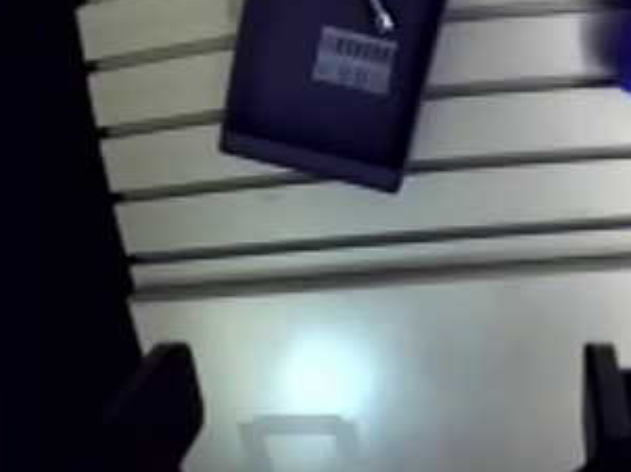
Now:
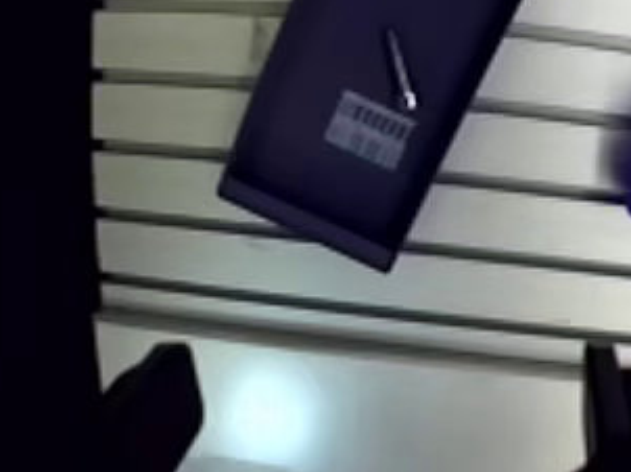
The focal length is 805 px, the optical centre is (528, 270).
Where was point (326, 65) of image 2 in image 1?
[302, 7]
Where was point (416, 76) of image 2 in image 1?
out of view
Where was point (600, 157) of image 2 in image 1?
[584, 43]
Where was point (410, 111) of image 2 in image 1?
[389, 33]
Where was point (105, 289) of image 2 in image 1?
[135, 271]
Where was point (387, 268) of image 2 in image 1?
[395, 189]
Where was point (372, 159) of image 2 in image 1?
[363, 88]
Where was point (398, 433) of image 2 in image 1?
[439, 357]
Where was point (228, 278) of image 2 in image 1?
[248, 234]
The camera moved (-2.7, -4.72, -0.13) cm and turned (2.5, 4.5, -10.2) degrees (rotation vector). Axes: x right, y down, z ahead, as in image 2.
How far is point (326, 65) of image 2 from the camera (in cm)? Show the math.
Same point in image 1: (302, 7)
Lens distortion: too large to triangulate
Depth by eye ~ 48.1 cm
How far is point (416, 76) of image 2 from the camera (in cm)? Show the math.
Same point in image 1: out of view, so can't triangulate
Depth by eye ~ 48.4 cm
